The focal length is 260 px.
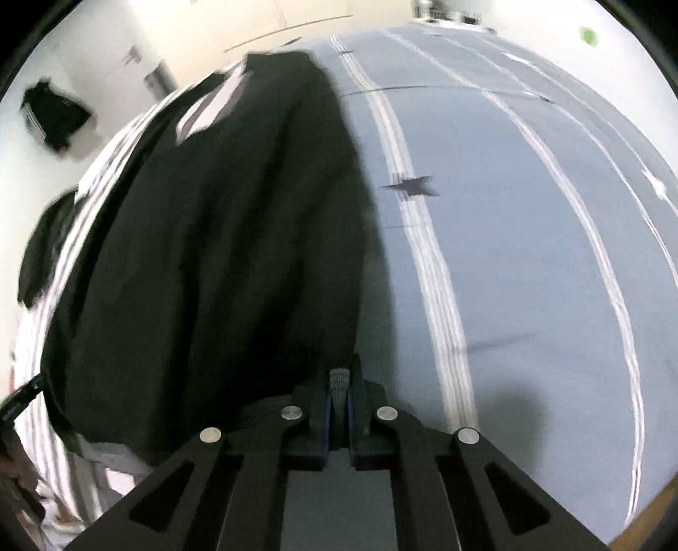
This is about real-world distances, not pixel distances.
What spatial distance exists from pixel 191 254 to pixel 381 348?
6.02 inches

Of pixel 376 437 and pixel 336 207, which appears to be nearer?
pixel 376 437

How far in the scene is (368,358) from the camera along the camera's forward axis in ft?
0.469

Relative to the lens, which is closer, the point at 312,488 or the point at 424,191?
the point at 312,488

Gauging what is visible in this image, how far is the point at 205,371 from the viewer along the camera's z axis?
0.471 ft

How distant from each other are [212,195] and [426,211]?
0.574 feet

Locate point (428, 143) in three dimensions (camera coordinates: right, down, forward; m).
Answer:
(0.089, -0.148, 0.213)

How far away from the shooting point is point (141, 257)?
201 millimetres

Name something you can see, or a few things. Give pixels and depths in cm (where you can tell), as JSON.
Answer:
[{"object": "ribbed grey cuff", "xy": [340, 382]}, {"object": "small dark star", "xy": [409, 187], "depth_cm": 19.2}, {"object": "blue cover", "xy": [530, 254], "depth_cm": 15.3}]

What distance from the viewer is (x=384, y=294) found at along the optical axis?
162 millimetres

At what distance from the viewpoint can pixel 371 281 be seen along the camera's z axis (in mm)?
166

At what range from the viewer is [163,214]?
0.215 metres

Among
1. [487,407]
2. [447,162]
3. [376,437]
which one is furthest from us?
[447,162]

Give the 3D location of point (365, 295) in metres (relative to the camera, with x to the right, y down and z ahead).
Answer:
(0.018, 0.000, 0.163)

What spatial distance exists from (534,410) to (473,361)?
0.169 ft

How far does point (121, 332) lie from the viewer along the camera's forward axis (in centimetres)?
17.3

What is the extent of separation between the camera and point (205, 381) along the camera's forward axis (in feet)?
0.464

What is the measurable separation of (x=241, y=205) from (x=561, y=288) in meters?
0.242
